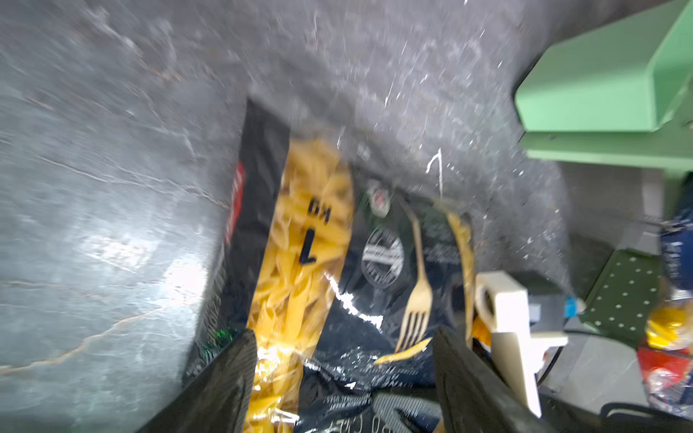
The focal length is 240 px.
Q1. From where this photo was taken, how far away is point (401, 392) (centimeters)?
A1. About 16.6 centimeters.

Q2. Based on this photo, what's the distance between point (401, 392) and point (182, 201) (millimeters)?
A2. 184 millimeters

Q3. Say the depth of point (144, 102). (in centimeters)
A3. Its depth is about 12.9 centimeters.

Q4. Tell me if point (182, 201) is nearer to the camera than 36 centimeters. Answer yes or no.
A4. yes

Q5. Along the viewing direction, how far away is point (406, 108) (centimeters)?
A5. About 20.9 centimeters from the camera.

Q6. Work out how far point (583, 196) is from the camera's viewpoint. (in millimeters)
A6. Close to 419 millimeters.

